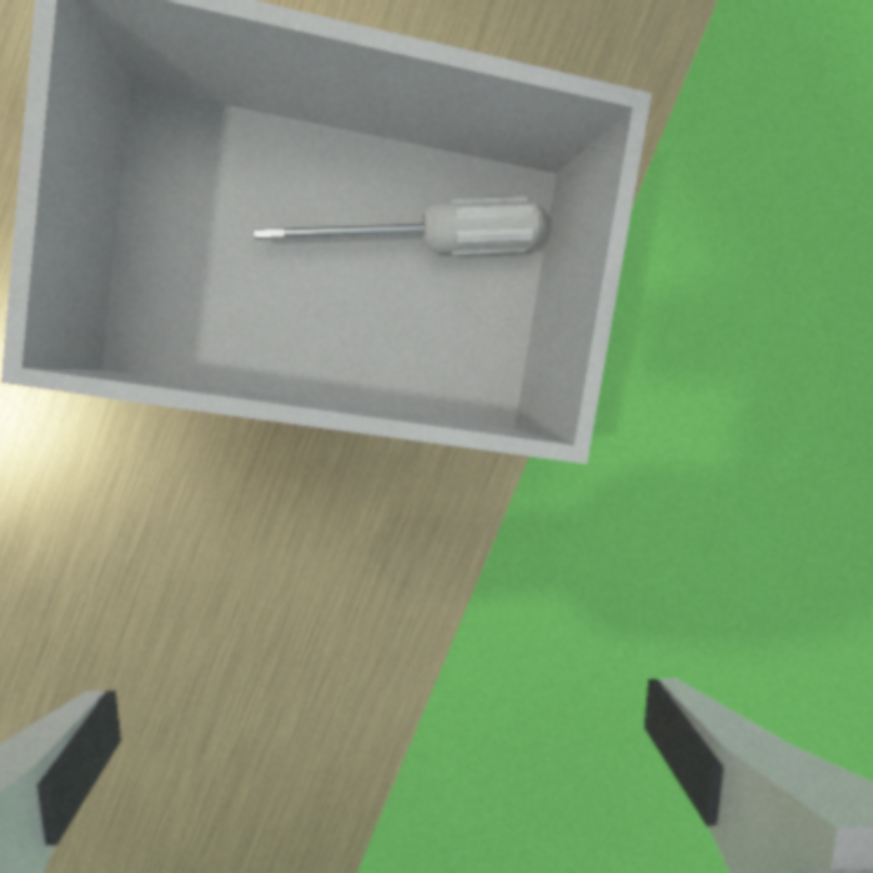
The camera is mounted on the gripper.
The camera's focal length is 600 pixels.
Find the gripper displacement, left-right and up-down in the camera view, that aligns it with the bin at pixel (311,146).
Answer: 2.5 centimetres left, then 13.9 centimetres up
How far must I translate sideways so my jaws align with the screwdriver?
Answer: 2.3 centimetres right
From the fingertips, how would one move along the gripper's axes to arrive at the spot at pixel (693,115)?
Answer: 12.2 centimetres right, then 15.7 centimetres up, then 14.0 centimetres forward
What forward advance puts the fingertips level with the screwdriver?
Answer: about 10.5 centimetres
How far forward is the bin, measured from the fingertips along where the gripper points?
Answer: about 12.0 centimetres
